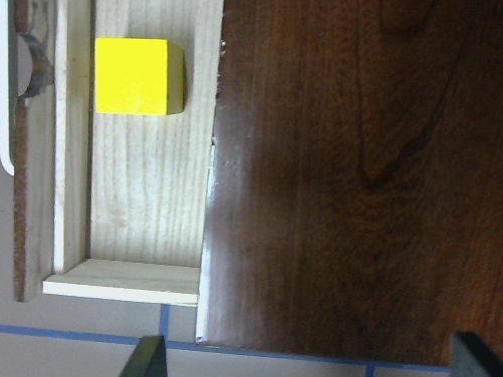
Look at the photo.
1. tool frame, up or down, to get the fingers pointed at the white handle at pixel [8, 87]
Move up.
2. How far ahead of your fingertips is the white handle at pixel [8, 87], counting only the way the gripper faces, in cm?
That'd be 18.6 centimeters.
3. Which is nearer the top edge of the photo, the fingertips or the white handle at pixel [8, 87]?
The white handle at pixel [8, 87] is nearer the top of the photo than the fingertips.
